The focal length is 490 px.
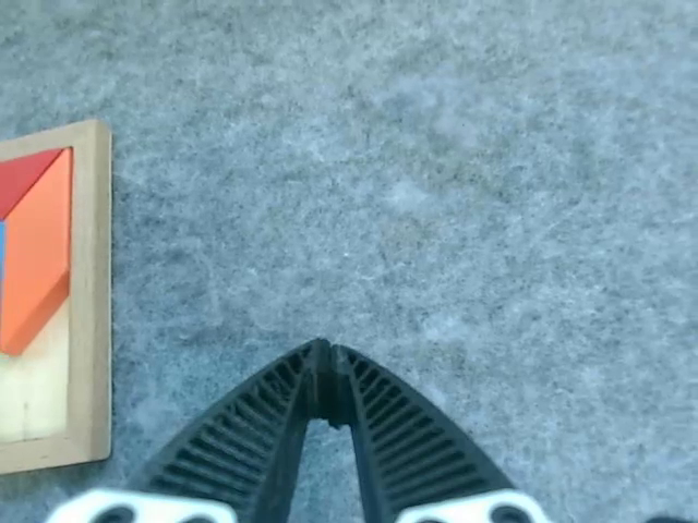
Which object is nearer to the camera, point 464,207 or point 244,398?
point 244,398

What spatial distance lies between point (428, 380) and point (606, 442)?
0.05 metres

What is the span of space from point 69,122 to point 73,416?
0.373 ft

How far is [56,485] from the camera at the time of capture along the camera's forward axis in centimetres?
15.3

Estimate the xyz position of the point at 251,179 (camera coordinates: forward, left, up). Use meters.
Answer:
(0.170, 0.038, 0.029)

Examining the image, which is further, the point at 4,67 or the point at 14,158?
the point at 4,67

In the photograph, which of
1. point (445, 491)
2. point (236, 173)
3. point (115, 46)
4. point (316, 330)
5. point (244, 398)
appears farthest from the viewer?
point (115, 46)

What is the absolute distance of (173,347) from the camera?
0.16 metres

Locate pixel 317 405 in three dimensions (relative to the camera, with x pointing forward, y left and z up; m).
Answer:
(0.117, 0.010, -0.034)

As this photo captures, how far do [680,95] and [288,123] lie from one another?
12.6 cm

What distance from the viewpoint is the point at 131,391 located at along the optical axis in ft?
0.52

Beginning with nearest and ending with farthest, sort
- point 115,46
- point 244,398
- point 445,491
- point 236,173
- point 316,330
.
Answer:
point 445,491 < point 244,398 < point 316,330 < point 236,173 < point 115,46

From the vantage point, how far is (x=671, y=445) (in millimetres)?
127

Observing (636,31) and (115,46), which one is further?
(115,46)

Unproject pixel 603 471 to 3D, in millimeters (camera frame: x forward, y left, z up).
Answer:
(128, -63, -54)

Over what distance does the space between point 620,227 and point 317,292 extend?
0.09 metres

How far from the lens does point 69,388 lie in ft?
0.50

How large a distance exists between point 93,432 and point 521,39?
0.608 feet

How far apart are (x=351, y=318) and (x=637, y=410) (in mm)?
81

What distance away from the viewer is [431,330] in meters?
0.14

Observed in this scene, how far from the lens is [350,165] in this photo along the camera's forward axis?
0.17 m

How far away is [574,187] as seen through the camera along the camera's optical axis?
0.15 metres

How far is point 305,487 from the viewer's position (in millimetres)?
139
